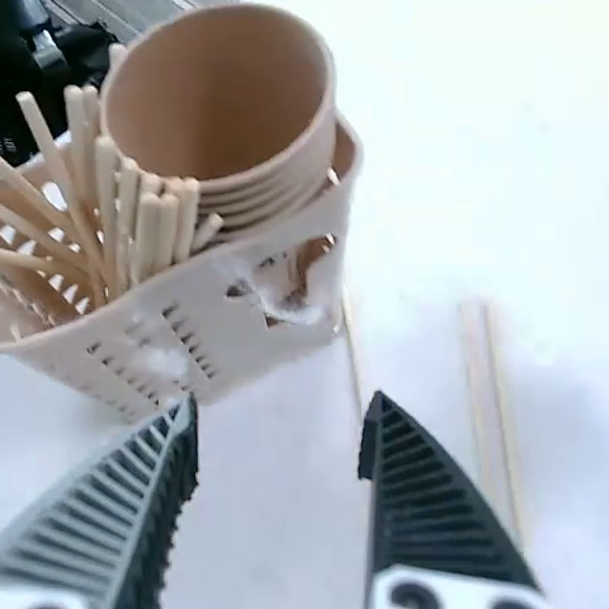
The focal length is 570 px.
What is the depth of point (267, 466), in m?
0.315
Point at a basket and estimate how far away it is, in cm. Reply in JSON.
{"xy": [250, 303], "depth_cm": 24.8}
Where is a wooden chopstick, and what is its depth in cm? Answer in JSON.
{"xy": [5, 170], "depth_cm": 21.9}
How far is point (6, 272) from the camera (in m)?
0.227
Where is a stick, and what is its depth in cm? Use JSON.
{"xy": [208, 229], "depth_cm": 18.3}
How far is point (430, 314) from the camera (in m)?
0.334
